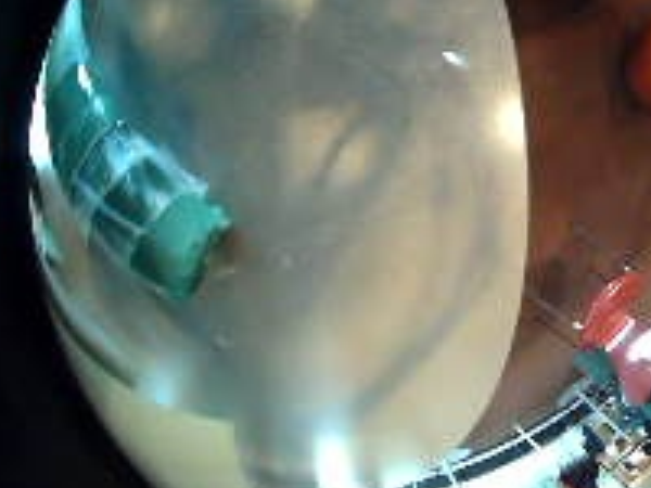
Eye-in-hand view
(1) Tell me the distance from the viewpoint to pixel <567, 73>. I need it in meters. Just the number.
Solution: 0.463
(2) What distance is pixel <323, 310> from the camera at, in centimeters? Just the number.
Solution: 10.1
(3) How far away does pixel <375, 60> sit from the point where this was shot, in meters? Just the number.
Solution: 0.056
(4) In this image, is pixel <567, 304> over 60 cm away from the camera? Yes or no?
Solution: yes
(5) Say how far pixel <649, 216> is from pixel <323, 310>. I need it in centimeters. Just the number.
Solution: 223.4
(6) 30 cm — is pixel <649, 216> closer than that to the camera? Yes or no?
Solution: no
